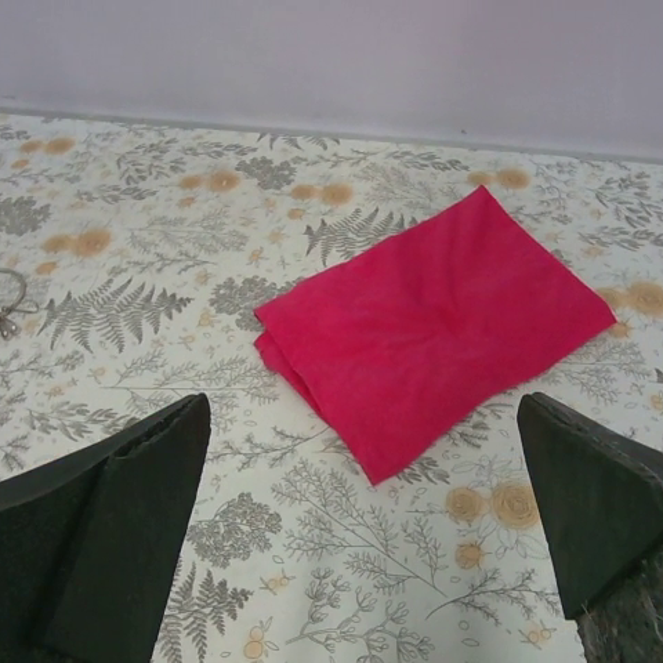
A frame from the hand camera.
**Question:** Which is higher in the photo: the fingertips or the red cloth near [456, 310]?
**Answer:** The red cloth near [456, 310] is higher in the photo.

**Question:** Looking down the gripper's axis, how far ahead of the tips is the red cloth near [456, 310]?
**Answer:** Approx. 10.7 inches.

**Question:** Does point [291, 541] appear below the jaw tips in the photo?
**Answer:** Yes.

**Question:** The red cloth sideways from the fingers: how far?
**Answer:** Probably 3.3 inches right.

